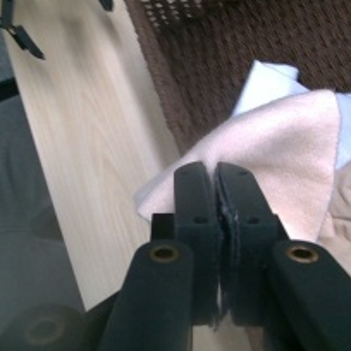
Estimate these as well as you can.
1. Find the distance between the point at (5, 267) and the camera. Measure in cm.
The depth is 48 cm.
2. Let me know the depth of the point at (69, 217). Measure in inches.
Close to 16 in.
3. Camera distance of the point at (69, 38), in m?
0.45 m, roughly.
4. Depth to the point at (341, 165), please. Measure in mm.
The camera is 354 mm from the point at (341, 165).
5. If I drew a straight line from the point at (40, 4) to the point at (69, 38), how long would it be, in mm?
Somewhere around 66 mm.
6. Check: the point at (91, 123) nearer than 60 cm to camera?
yes
